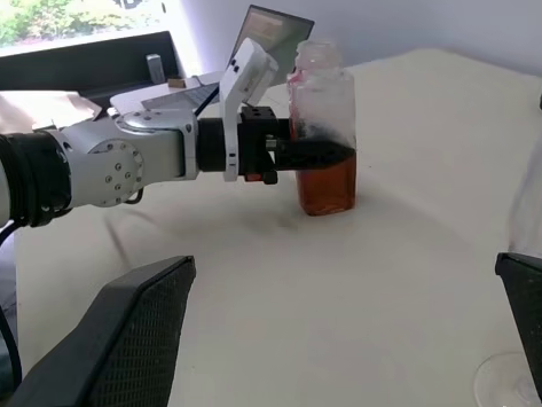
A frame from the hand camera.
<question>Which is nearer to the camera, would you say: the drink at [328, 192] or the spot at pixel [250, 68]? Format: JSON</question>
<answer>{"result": "spot at pixel [250, 68]"}</answer>
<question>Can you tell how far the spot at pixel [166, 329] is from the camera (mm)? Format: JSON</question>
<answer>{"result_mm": 84}</answer>
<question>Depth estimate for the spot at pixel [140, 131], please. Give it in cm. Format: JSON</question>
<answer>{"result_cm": 37.4}</answer>
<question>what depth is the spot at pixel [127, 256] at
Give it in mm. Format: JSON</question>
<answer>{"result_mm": 429}</answer>
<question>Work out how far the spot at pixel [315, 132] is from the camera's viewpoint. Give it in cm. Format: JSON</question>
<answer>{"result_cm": 38.9}</answer>
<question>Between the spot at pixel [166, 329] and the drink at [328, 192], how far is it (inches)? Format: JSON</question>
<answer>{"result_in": 13.9}</answer>
